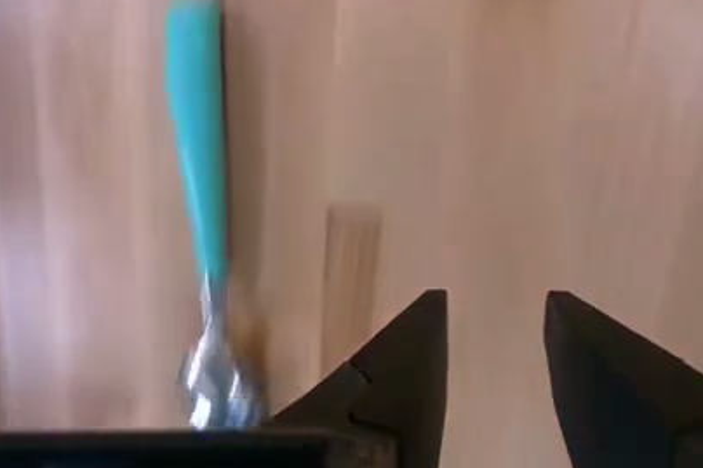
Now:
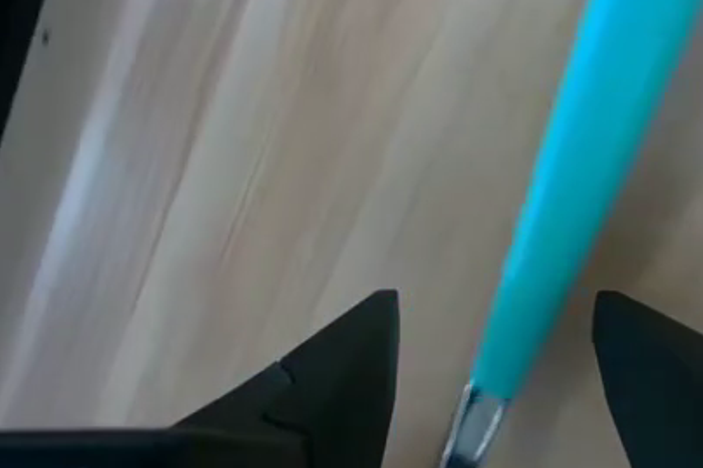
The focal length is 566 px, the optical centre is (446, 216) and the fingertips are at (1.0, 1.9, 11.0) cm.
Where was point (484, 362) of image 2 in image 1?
[204, 259]
